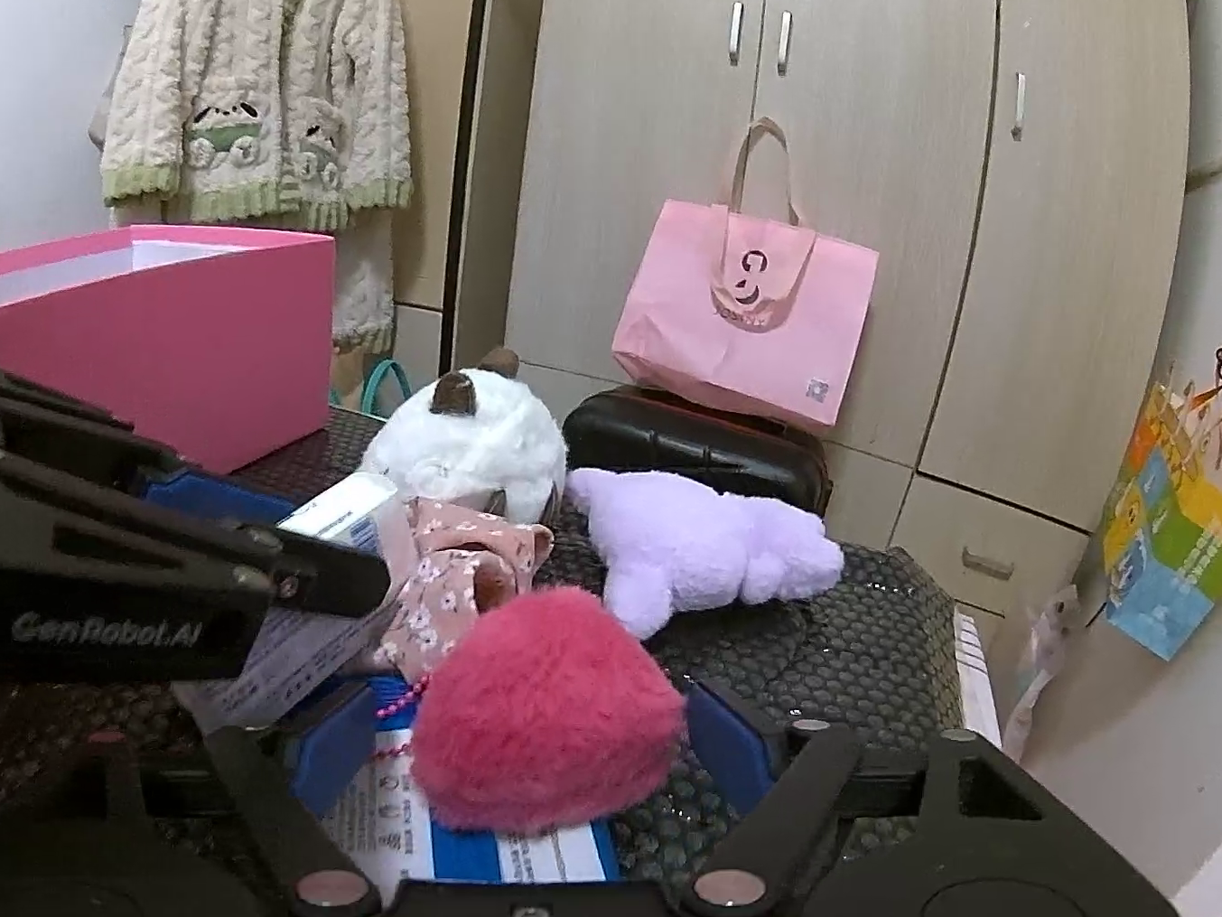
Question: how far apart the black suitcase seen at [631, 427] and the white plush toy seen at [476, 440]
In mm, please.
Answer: ~646 mm.

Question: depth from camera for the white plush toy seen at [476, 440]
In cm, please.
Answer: ~24.1 cm.

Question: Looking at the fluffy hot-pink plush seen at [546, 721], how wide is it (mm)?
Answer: ~52 mm.

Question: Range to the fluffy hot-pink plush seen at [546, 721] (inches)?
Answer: ~4.7 in.

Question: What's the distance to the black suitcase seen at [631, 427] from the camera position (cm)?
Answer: ~85.8 cm.

